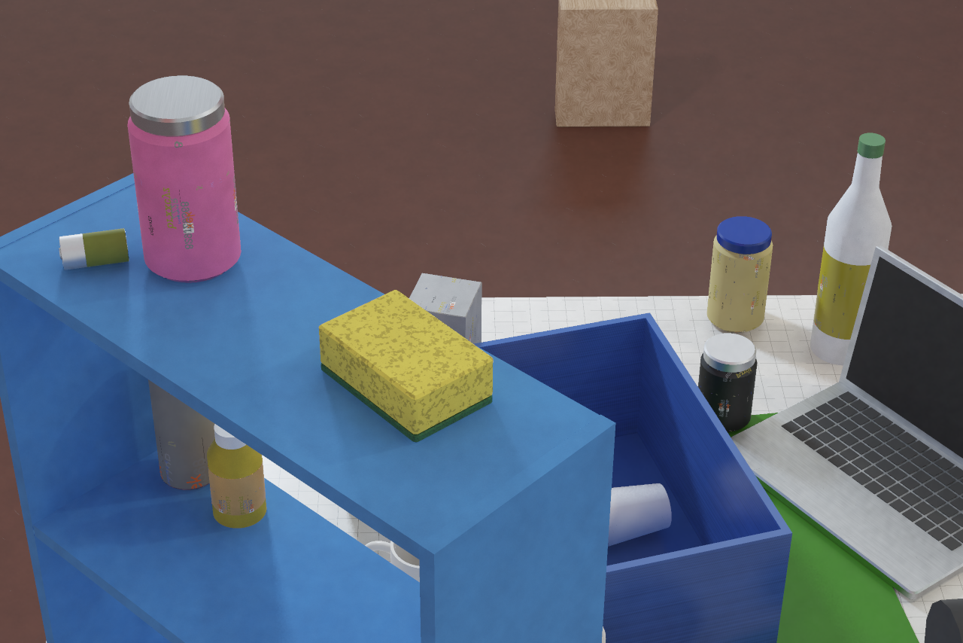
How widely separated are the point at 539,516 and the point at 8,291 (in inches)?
19.56

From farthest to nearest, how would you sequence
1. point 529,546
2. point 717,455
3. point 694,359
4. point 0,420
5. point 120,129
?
point 120,129 → point 0,420 → point 694,359 → point 717,455 → point 529,546

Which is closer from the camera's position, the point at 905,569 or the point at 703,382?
the point at 905,569

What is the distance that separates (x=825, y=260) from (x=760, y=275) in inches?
3.72

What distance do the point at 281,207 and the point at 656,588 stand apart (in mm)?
2332

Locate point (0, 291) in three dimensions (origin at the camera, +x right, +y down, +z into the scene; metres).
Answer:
(-0.382, -0.024, 1.447)

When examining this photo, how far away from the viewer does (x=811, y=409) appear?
2167 millimetres

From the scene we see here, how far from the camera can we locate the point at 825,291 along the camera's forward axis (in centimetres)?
221.8

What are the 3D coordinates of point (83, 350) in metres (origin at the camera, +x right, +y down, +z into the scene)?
(-0.337, 0.025, 1.543)

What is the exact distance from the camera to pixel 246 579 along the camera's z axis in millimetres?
1531

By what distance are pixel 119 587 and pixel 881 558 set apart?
855mm

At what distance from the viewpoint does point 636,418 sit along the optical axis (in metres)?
2.130

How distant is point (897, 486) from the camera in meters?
2.054

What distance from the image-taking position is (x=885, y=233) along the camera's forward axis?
7.083 feet

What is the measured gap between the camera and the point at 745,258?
2.242m

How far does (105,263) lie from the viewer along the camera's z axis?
4.603 feet

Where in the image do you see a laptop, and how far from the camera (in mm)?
(882, 435), 2127 mm

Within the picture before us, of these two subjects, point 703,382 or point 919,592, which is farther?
point 703,382

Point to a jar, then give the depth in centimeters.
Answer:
[184, 178], 133.2 centimeters
